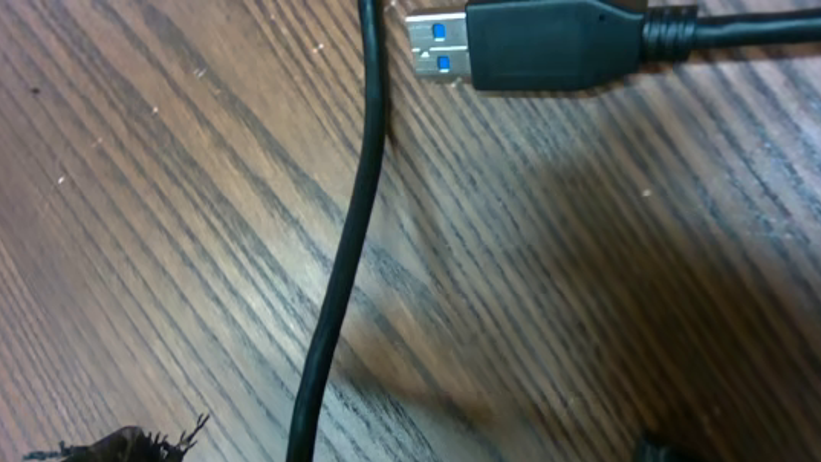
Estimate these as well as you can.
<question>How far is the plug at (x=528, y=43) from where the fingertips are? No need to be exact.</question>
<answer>3 in.</answer>
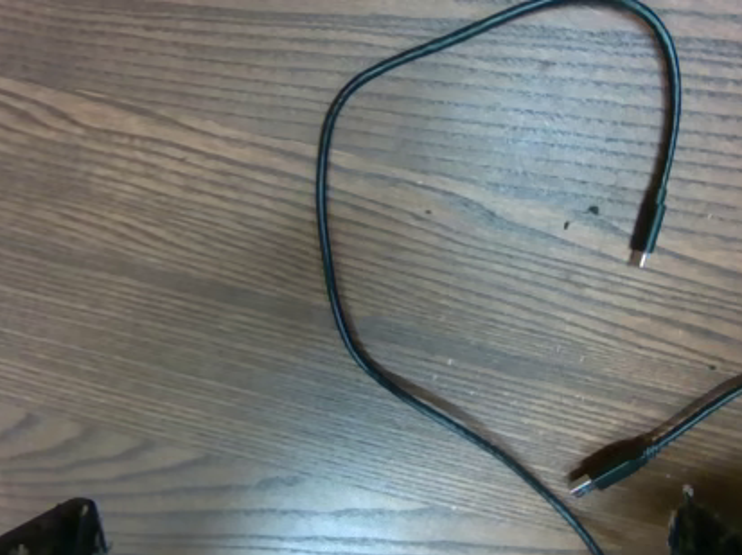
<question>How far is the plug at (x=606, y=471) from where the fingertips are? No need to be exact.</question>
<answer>9 in.</answer>
